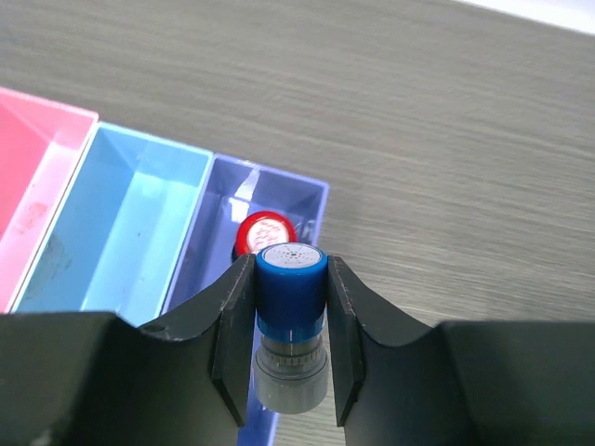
Find out if the point at (265, 231) is farther than 40 cm from the camera
Reply YES or NO.
NO
Depth reading at the light blue bin at (138, 223)? (in cm)
27.6 cm
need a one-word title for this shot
Sorting
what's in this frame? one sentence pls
A black gripper holds a blue-topped object with a clear lower part over a row of pink, light blue and purple-blue bins on a grey wood-grain surface.
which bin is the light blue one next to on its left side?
The light blue bin is next to the pink bin on its left.
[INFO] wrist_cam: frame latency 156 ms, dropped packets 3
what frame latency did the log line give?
156 ms
